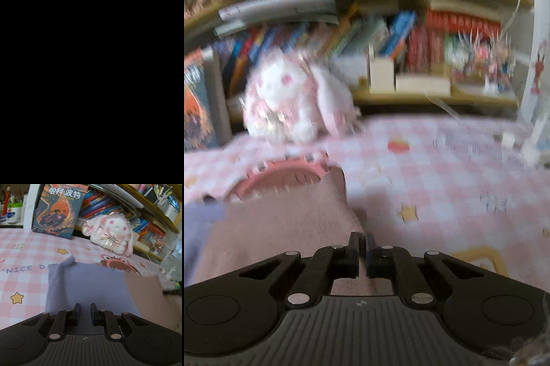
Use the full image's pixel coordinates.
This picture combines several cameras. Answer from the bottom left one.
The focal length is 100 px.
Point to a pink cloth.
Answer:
(147, 293)

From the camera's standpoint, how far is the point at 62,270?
0.708ft

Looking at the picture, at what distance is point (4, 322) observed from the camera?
4.23 inches

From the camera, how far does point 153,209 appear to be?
425mm

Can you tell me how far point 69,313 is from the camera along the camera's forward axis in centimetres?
9.9

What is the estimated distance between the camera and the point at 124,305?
0.205m

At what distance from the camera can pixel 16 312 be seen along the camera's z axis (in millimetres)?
129

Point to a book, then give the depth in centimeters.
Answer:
(57, 210), 32.2 centimeters

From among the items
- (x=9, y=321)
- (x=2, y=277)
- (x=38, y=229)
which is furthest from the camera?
(x=38, y=229)

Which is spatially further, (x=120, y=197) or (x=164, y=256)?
(x=164, y=256)

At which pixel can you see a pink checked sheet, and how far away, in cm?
(1, 282), 15.2 cm

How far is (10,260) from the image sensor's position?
0.201 meters

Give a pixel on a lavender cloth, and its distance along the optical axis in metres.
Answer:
(85,285), 0.209 metres

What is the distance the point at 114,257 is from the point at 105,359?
0.402m

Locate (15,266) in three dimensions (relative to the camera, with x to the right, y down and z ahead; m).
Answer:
(-0.173, -0.022, 0.195)

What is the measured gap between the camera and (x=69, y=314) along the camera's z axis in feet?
0.323

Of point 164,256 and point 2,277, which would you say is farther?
point 164,256

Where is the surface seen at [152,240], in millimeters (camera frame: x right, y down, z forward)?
(422, -243, 607)

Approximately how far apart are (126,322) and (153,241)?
71.7 centimetres

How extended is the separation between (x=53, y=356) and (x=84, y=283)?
0.173m

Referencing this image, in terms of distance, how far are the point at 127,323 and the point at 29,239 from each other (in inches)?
14.48
